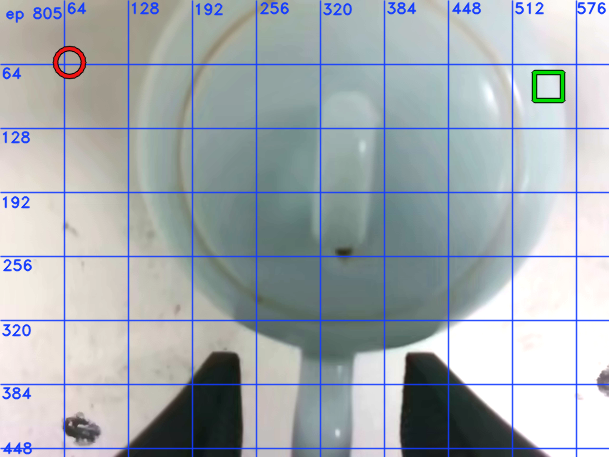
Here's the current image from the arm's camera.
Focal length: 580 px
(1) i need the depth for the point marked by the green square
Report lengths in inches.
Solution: Roughly 5.8 inches.
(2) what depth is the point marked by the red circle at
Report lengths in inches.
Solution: Roughly 6.2 inches.
